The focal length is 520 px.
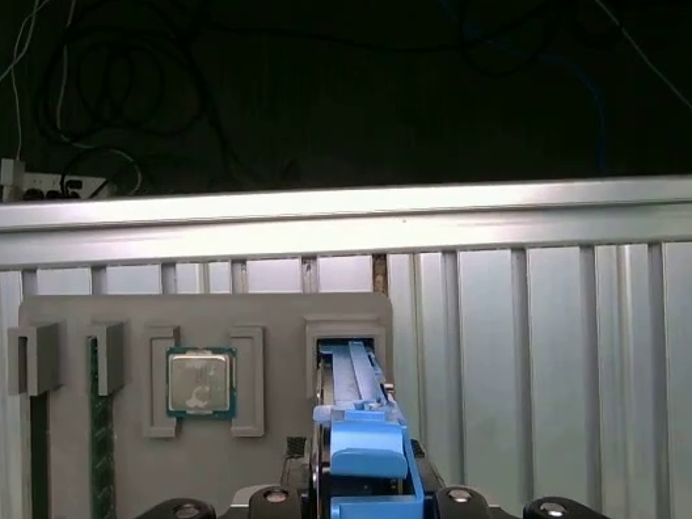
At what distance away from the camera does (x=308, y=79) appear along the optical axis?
110.2 cm

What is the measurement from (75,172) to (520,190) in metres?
1.068

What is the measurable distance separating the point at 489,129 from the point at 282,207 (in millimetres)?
928

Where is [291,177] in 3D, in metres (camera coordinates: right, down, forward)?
(-0.116, -0.175, 1.104)

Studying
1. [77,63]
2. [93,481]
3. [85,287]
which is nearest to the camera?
[93,481]

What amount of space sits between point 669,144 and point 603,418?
1.054 meters

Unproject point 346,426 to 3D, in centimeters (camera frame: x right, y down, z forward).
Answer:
(0.0, 4.3, 13.2)

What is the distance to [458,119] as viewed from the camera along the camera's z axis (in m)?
1.114

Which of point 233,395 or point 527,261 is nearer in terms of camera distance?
point 233,395

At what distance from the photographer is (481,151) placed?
1.116 metres

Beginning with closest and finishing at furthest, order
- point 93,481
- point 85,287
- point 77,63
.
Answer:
point 93,481 < point 85,287 < point 77,63

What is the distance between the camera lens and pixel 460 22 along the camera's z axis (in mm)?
1109

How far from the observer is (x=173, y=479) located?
285 mm

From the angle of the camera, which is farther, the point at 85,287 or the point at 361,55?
the point at 361,55

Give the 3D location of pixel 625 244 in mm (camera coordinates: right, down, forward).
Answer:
(161, -9, 300)

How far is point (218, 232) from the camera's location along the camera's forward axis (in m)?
0.291

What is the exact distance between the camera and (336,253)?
294mm

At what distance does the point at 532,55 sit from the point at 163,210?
1.053 metres

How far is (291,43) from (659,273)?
3.191 ft

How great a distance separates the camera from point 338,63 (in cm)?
110.3

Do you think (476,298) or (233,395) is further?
(476,298)

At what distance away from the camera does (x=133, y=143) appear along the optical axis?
43.33 inches

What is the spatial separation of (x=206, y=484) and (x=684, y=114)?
1.253 m
